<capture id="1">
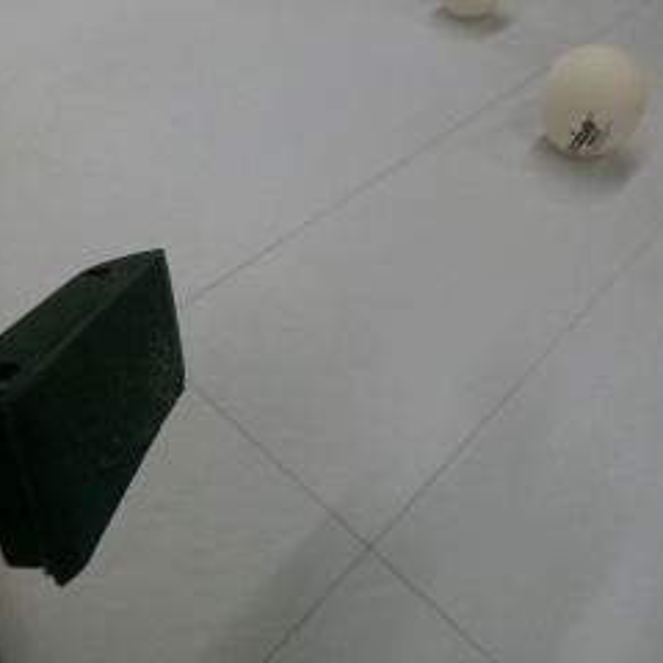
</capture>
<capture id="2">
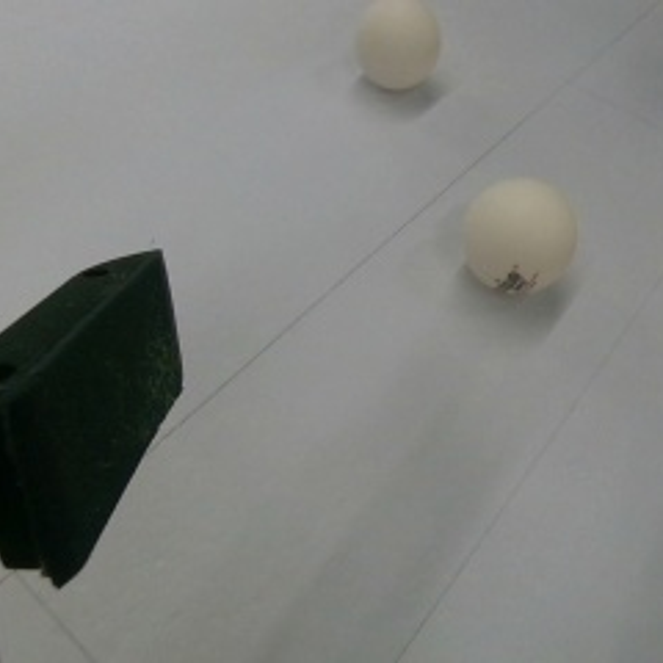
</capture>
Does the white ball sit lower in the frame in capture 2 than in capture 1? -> yes
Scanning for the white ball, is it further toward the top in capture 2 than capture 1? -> no
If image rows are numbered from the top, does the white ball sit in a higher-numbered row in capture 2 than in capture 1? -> yes
